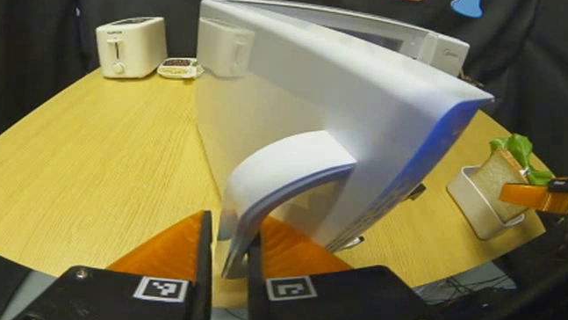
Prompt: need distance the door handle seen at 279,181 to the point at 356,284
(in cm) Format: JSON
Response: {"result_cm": 5.0}

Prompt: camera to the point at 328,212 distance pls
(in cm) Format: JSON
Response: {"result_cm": 12.0}

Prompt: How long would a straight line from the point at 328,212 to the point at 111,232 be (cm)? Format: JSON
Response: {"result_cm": 22.5}

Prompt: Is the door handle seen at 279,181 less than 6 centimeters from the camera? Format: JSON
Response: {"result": false}

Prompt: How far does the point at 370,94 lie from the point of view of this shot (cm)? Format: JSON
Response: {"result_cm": 8.9}

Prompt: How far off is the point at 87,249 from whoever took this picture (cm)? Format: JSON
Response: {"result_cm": 20.7}

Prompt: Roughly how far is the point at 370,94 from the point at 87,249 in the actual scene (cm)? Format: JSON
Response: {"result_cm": 27.1}

